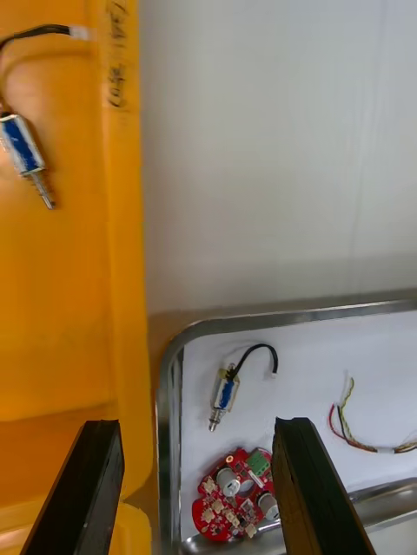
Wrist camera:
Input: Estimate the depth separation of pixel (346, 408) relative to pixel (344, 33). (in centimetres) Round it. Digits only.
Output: 9
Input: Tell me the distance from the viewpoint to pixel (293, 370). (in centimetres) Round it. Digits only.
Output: 30
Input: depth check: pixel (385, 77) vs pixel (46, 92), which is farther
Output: pixel (385, 77)
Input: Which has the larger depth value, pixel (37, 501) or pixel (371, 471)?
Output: pixel (371, 471)
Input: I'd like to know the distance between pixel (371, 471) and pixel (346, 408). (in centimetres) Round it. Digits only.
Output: 10
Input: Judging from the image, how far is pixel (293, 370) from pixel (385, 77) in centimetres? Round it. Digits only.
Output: 24
